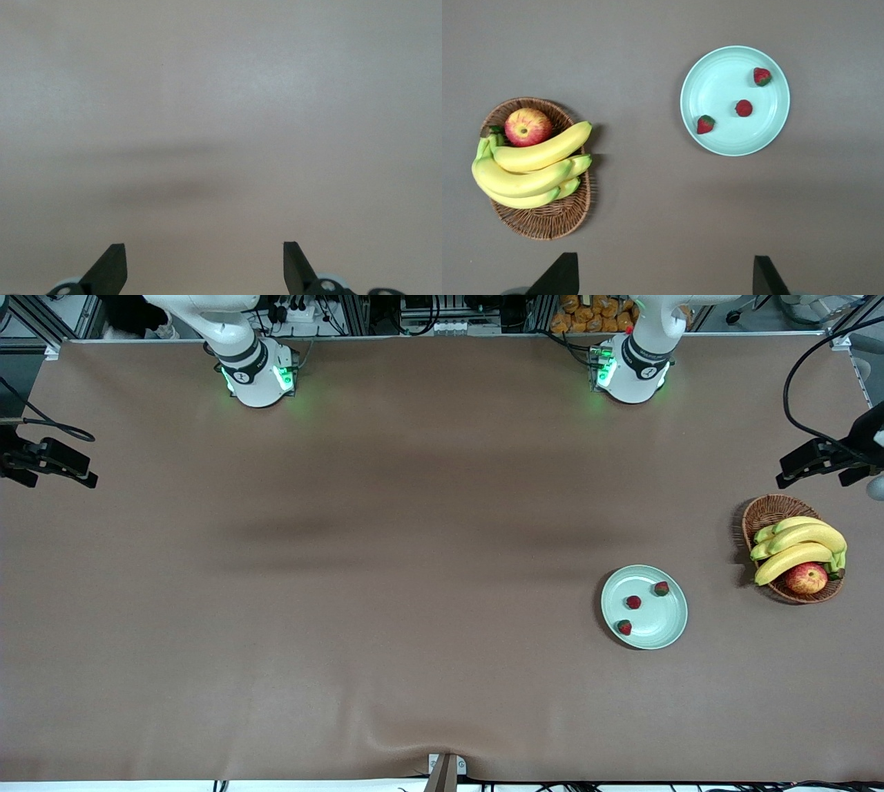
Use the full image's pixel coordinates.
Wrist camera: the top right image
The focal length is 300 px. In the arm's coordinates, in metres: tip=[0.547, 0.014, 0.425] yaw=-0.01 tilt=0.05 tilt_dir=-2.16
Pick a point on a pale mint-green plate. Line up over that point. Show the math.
Pale mint-green plate: pixel (719, 88)
Going straight down, the gripper lands at: (685, 163)
Error right in the image ≈ 0.067 m
Error up in the image ≈ 0.144 m
Image right, in the arm's axes = (cos(yaw), sin(yaw)) = (cos(-0.01), sin(-0.01)) = (1.000, -0.010)
Image up, in the arm's axes = (-sin(yaw), cos(yaw)) = (0.010, 1.000)
Move = error right · image right + error up · image up = 0.067 · (1.000, -0.010) + 0.144 · (0.010, 1.000) = (0.068, 0.143) m
Goal = tip + move = (0.547, 0.014) + (0.068, 0.143) = (0.615, 0.157) m
Distance to move = √(0.068² + 0.143²) = 0.158 m
Lined up to begin with (within 0.02 m)? 0.158 ≥ 0.02, so no
